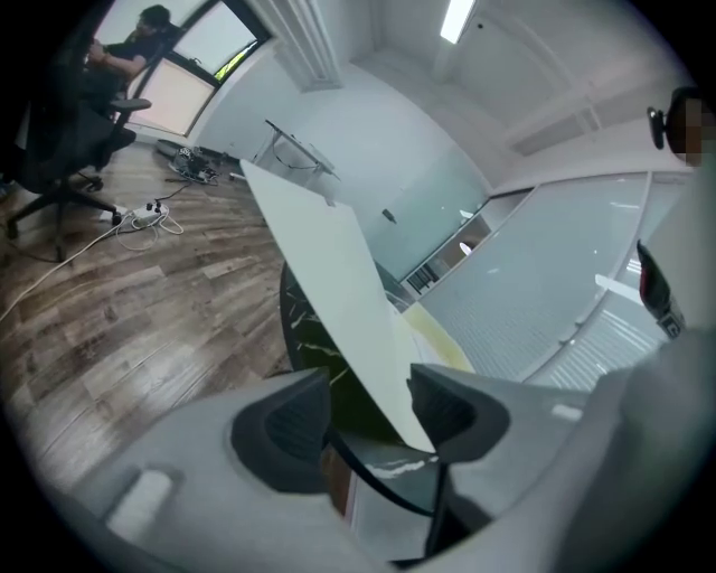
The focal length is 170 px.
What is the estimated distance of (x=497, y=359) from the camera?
589mm

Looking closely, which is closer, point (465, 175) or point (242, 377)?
point (242, 377)

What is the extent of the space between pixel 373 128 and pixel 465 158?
1336 millimetres

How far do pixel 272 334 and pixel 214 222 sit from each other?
41.61 inches

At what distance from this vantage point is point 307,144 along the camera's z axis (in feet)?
6.509

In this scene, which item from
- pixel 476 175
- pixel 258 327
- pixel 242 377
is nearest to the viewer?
pixel 242 377

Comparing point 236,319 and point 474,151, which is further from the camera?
point 474,151

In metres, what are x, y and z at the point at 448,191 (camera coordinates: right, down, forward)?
(1.099, -1.232, 1.950)

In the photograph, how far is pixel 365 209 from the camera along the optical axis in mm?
2183

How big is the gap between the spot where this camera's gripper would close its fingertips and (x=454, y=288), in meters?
1.325

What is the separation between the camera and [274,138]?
1694 millimetres

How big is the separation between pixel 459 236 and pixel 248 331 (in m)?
2.669

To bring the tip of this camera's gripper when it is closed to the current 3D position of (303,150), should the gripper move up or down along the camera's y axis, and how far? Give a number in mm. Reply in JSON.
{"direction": "up", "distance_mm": 1481}

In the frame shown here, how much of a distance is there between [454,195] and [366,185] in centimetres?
119.8

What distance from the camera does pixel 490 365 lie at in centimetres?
59.7

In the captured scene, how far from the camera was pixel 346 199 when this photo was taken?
218.0 cm

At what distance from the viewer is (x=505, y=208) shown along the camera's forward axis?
5.805 ft

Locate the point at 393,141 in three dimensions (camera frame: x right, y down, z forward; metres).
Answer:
(0.382, -1.944, 1.877)

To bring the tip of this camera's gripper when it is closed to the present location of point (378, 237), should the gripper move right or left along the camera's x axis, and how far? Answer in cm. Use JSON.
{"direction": "right", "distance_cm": 17.5}

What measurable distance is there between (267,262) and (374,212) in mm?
1514

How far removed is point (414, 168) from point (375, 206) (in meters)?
0.746

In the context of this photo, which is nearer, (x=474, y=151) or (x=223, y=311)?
(x=223, y=311)

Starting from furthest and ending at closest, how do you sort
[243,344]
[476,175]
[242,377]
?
1. [476,175]
2. [243,344]
3. [242,377]

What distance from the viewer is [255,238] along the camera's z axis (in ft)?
4.428

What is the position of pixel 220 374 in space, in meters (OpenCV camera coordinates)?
(-0.603, 0.376, 0.533)

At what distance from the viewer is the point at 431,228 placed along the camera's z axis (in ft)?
7.025

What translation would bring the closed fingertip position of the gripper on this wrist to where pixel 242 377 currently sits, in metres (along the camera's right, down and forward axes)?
(-0.544, 0.354, 0.480)
